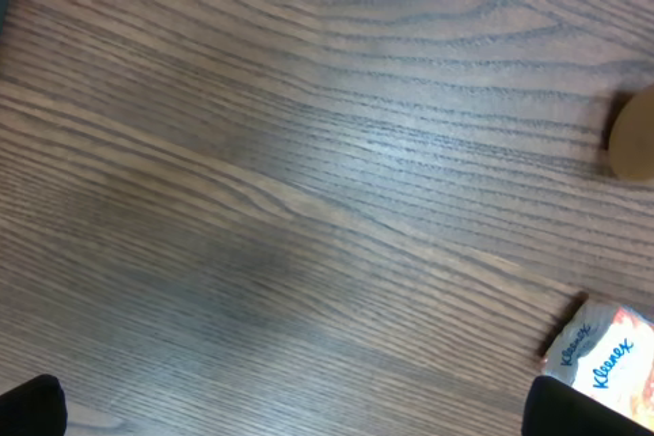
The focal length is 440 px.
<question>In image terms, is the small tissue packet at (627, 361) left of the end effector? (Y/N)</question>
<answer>N.</answer>
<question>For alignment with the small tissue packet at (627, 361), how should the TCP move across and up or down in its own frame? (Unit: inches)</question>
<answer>Go 6.8 in to the right and 3.0 in down.</answer>
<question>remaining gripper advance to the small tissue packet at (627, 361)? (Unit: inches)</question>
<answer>4.0 in or so.</answer>
